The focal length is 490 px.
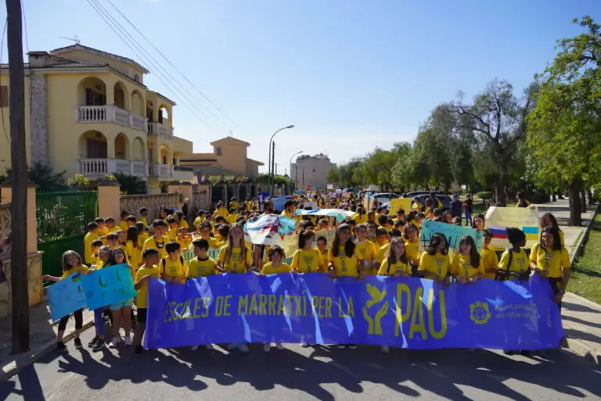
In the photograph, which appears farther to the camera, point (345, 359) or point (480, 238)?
point (480, 238)

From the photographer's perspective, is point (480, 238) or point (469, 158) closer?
point (480, 238)

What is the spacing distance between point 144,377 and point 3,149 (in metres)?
24.4

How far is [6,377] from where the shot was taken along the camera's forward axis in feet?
18.6

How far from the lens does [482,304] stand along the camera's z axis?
614 centimetres

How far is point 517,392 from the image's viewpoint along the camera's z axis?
4.96 meters

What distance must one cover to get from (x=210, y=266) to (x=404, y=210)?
10072mm

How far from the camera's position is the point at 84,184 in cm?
1944

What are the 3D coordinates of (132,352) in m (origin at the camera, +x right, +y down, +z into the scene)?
(-2.21, 2.00, 6.39)

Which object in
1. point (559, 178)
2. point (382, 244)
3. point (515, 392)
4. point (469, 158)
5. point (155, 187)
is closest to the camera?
point (515, 392)

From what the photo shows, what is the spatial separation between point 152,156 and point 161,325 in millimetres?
27642

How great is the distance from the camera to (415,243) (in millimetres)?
7875

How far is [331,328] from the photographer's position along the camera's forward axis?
6188 millimetres

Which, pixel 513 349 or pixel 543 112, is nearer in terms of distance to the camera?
pixel 513 349

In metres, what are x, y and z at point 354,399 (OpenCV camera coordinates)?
(0.54, 1.99, 4.85)

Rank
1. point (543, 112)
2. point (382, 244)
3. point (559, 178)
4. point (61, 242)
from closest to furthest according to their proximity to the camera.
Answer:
point (382, 244) → point (61, 242) → point (543, 112) → point (559, 178)

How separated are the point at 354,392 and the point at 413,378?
77 cm

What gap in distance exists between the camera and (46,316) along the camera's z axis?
8.15 meters

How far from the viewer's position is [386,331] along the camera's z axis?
6.12 meters

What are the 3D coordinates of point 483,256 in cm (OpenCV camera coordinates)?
(256, 79, 681)

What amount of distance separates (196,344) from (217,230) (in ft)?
13.2

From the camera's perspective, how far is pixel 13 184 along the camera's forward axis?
21.5ft

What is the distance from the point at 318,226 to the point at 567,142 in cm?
929
